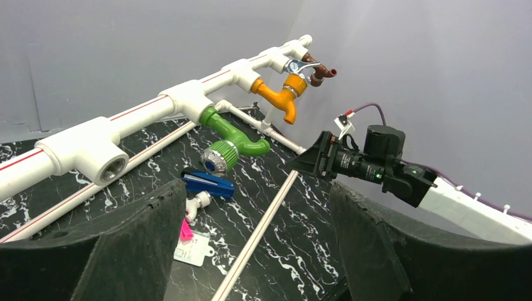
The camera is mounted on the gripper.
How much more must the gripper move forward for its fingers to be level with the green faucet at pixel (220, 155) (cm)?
The approach-axis offset between the TCP and the green faucet at pixel (220, 155) is 11.6 cm.

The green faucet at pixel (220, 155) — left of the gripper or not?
yes

